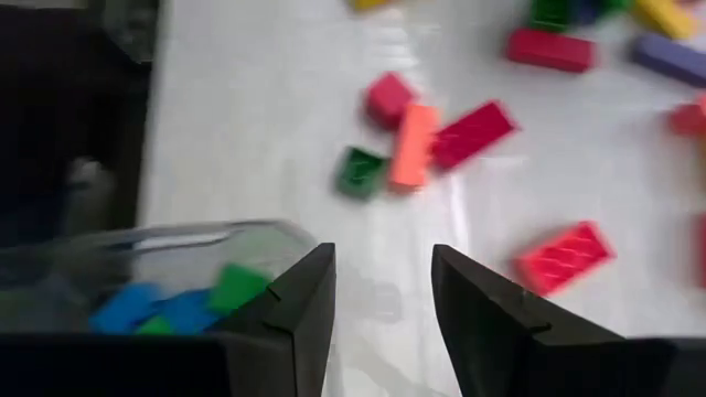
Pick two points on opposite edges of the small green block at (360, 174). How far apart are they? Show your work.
True size ≈ 3.5 cm
Opposite edges: (353, 196), (369, 153)
Size in the image = √((369 - 353)² + (196 - 153)²) = 46 px
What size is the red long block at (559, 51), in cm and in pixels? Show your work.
True size ≈ 7.5 cm
Opposite edges: (509, 42), (593, 58)
Size in the image = √((593 - 509)² + (58 - 42)²) = 86 px
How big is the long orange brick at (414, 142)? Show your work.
True size ≈ 6.6 cm
Opposite edges: (404, 191), (423, 106)
Size in the image = √((423 - 404)² + (191 - 106)²) = 87 px
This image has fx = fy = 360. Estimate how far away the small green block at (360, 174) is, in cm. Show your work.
Distance = focal length · true size / size in the image = 360 · 3.5 / 46 = 27.4 cm
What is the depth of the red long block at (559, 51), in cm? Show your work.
Distance = focal length · true size / size in the image = 360 · 7.5 / 86 = 31.4 cm
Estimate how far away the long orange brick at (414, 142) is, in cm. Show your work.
Distance = focal length · true size / size in the image = 360 · 6.6 / 87 = 27.3 cm
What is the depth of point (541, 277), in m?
0.26
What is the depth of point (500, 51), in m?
0.32
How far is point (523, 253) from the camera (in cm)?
28.3
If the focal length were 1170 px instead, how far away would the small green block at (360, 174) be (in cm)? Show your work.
Distance = focal length · true size / size in the image = 1170 · 3.5 / 46 = 89.0 cm
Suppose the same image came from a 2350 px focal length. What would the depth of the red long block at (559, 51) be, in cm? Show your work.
Distance = focal length · true size / size in the image = 2350 · 7.5 / 86 = 204.9 cm
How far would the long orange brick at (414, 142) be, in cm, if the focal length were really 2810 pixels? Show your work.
Distance = focal length · true size / size in the image = 2810 · 6.6 / 87 = 213.2 cm
